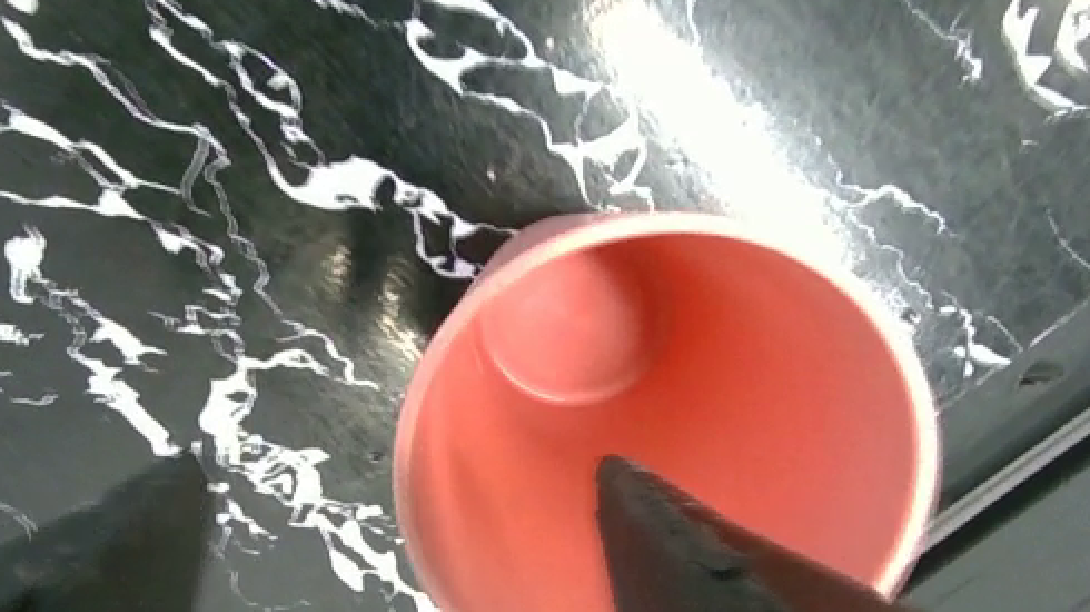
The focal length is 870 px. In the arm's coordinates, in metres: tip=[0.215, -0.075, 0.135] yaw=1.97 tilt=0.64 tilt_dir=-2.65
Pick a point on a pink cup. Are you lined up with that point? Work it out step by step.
Pink cup: pixel (706, 417)
Going straight down, the gripper lands at: (406, 469)
Offset right in the picture: about 0.070 m
Offset up in the picture: about -0.010 m, ignoring height (the point only appears above the landing spot because of the viewpoint)
Picture right, in the arm's axes = (cos(yaw), sin(yaw)) = (cos(1.97), sin(1.97)) = (-0.389, 0.921)
Picture up, in the arm's axes = (-sin(yaw), cos(yaw)) = (-0.921, -0.389)
Move = offset right * picture right + offset up * picture up = 0.070 * (-0.389, 0.921) + (-0.010) * (-0.921, -0.389) = (-0.018, 0.068) m
Goal = tip + move = (0.215, -0.075) + (-0.018, 0.068) = (0.197, -0.007) m
Length of the move = sqrt((-0.018)^2 + 0.068^2) = 0.070 m
Lined up (within 0.02 m)? 0.070 >= 0.02, so no
